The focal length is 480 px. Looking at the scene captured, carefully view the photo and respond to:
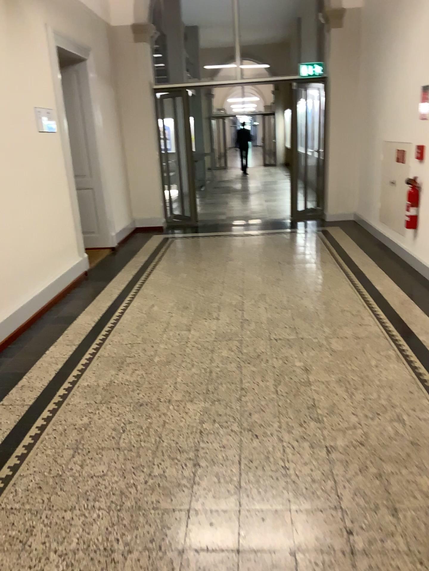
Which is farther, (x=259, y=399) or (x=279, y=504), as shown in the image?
(x=259, y=399)

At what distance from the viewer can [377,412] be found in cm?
248

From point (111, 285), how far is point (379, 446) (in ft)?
10.8

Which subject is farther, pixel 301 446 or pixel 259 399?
pixel 259 399

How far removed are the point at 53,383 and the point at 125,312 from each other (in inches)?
49.0

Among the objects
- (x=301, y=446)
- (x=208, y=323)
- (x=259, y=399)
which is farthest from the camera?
(x=208, y=323)

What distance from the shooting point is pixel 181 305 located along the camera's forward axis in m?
4.20

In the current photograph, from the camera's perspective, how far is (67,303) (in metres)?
4.45

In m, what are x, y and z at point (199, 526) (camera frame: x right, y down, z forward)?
(-0.06, 0.93, 1.83)

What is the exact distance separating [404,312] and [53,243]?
10.5 feet

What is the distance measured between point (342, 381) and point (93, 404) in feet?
4.73

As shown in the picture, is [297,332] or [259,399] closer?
[259,399]

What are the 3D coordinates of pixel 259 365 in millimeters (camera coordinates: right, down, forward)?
(280, 526, 3061)

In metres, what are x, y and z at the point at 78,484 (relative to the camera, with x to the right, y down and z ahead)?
(-0.60, 0.88, 2.09)

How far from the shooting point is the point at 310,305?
4.01 metres

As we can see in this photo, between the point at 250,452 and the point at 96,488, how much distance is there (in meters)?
0.71

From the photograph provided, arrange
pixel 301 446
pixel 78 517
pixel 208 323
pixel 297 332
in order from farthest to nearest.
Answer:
1. pixel 208 323
2. pixel 297 332
3. pixel 301 446
4. pixel 78 517

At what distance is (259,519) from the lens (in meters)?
1.85

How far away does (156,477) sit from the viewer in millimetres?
2104

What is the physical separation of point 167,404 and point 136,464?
1.70 ft

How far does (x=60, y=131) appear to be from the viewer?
4.81m

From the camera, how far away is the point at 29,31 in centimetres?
423

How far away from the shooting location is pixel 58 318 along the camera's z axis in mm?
4074
